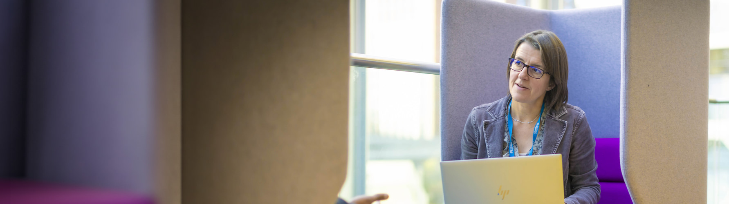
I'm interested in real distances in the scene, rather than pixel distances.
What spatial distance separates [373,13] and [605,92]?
148cm

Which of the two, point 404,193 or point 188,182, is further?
point 404,193

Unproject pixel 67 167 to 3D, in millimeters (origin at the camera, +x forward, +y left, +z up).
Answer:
(480, 333, -73)

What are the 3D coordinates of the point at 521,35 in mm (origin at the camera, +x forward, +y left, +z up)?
(1702, -624, 266)

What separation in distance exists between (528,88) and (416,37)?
165 centimetres

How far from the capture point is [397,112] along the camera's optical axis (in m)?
2.76

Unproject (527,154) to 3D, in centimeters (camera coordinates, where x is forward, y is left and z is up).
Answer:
(135, -51, -16)

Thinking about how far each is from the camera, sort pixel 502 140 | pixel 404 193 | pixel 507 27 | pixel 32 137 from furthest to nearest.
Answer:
pixel 404 193 → pixel 507 27 → pixel 502 140 → pixel 32 137

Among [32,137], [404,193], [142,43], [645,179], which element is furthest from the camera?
[404,193]

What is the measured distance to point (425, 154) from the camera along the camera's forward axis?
9.78ft

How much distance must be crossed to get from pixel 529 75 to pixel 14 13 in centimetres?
126

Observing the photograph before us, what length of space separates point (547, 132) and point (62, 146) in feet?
4.10

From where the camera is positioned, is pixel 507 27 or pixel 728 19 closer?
pixel 507 27

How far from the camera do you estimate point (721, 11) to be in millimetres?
3197

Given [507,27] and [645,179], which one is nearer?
[645,179]

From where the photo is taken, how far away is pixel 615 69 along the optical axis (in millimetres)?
1653

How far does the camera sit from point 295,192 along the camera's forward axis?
0.56 meters

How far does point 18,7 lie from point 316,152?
1.31ft

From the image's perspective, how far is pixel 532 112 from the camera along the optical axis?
1405 mm

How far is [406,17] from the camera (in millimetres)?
2918

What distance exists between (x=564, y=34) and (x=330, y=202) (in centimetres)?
154

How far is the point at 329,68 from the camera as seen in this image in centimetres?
57

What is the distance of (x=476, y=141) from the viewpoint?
1.44m
